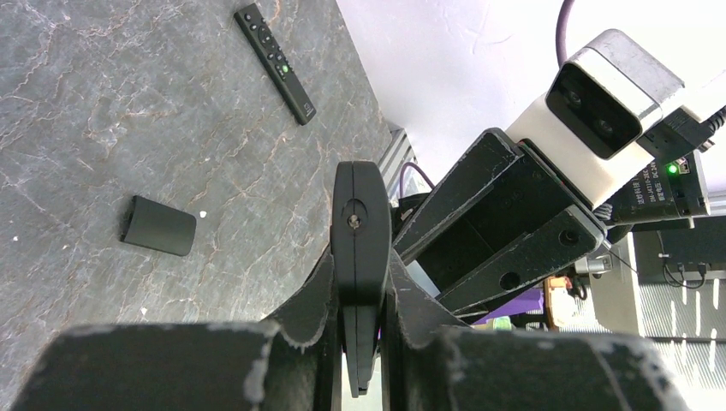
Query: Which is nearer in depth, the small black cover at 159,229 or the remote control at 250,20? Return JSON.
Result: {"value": "small black cover"}
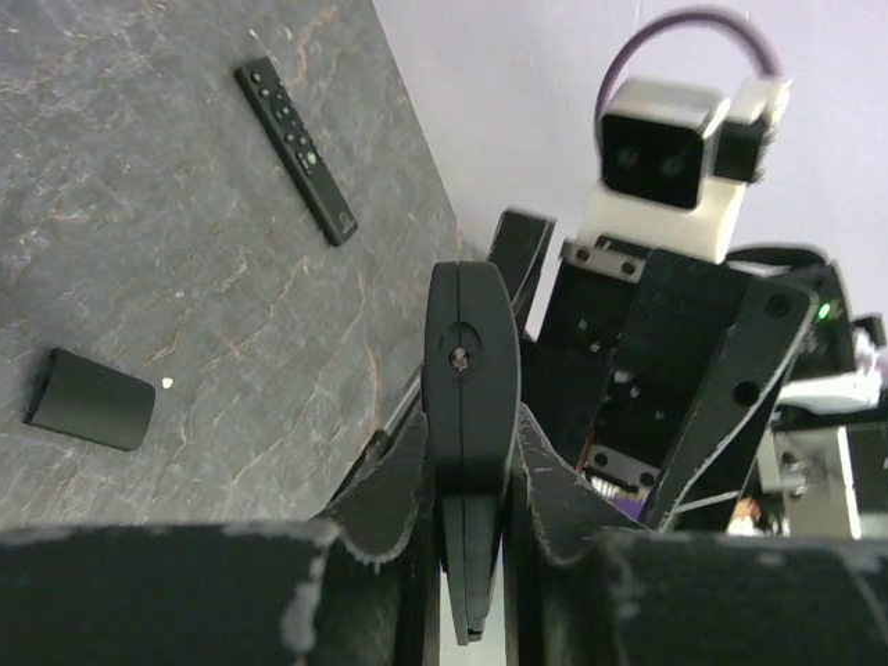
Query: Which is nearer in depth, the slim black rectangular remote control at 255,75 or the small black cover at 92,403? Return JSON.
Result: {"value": "small black cover"}
